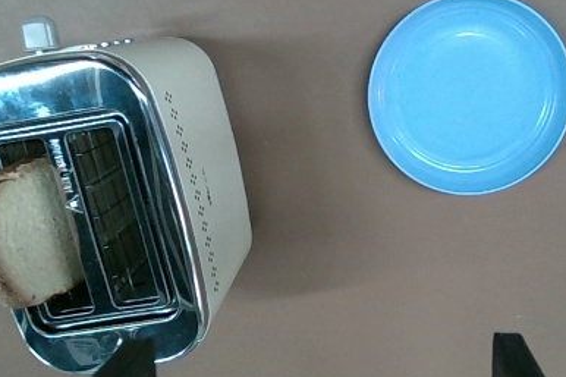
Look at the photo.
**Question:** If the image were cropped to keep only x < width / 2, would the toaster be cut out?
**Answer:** no

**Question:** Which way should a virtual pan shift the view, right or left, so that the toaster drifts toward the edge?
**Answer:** right

